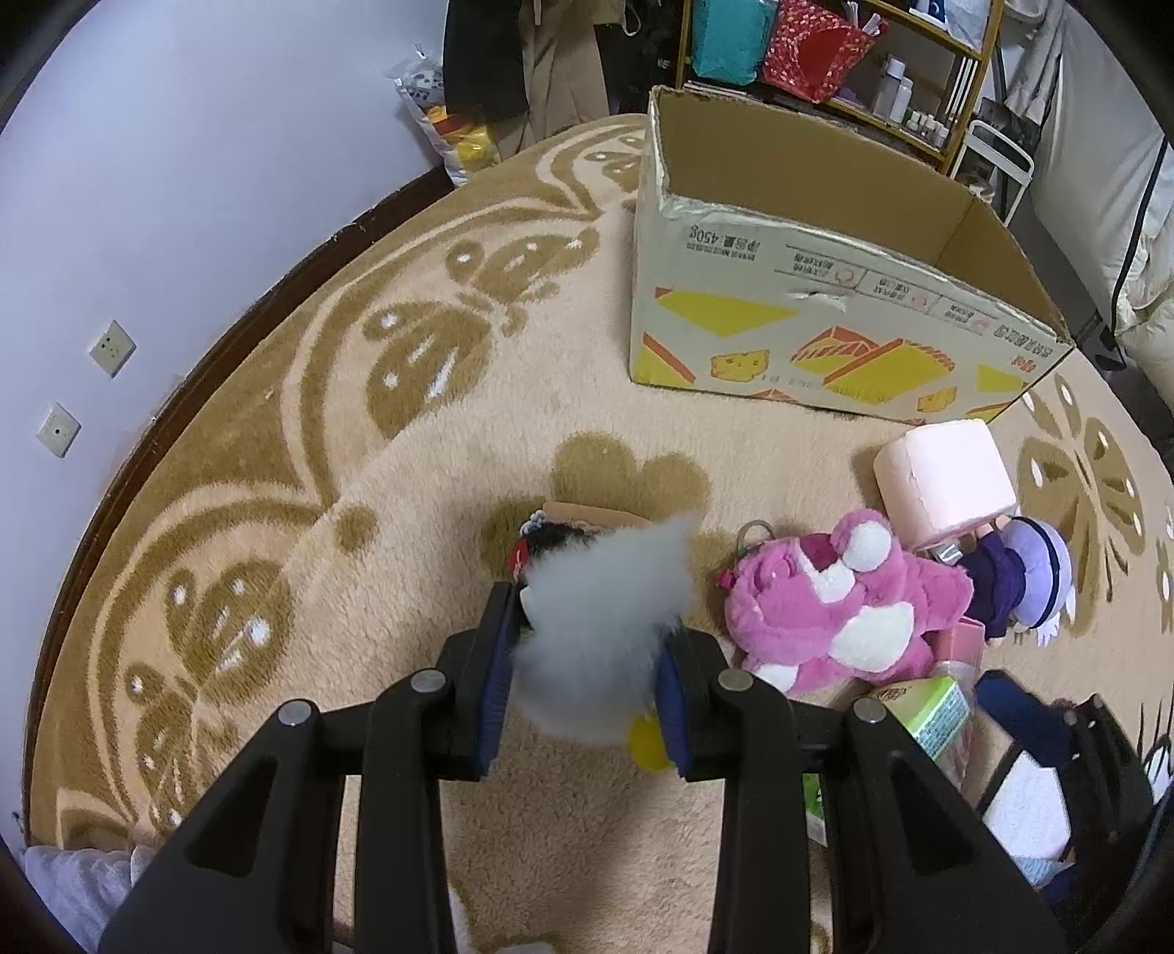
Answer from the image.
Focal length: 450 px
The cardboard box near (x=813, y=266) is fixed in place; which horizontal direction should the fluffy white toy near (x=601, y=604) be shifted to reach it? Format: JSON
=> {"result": "right"}
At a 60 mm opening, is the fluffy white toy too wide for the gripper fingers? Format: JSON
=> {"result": false}
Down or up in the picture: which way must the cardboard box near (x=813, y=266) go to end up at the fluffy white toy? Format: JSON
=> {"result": "down"}
